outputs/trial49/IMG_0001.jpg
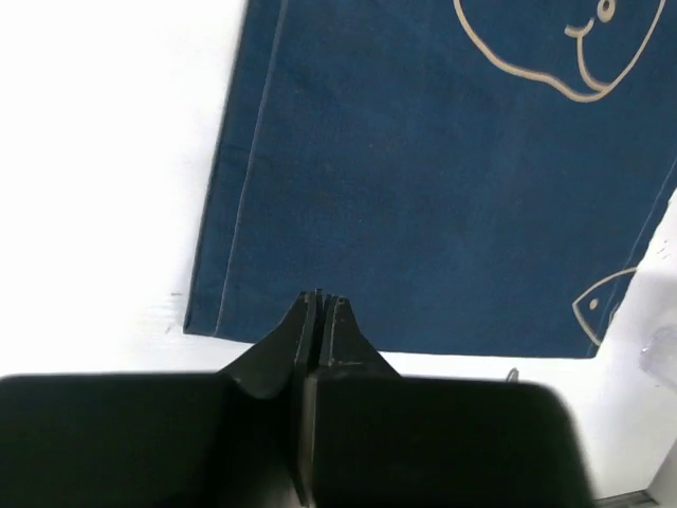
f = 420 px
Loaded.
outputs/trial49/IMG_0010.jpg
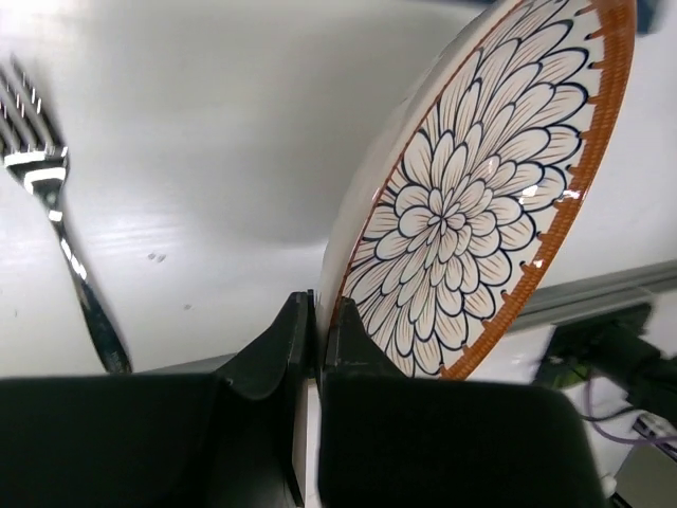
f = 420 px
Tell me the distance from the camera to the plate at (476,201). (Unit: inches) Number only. 8.3
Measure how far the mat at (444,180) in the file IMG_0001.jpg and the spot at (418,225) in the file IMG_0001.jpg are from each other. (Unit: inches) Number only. 1.6
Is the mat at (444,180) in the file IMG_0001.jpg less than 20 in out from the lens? Yep
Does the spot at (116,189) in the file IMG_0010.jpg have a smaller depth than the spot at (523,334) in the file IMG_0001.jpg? Yep
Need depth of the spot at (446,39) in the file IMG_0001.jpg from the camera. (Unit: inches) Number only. 11.0
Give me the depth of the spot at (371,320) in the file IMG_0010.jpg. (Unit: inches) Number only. 7.5
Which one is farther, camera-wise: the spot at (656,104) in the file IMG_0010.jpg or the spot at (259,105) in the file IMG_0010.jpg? spot at (656,104) in the file IMG_0010.jpg
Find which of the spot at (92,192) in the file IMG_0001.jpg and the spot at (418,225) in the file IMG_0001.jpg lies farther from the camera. spot at (418,225) in the file IMG_0001.jpg
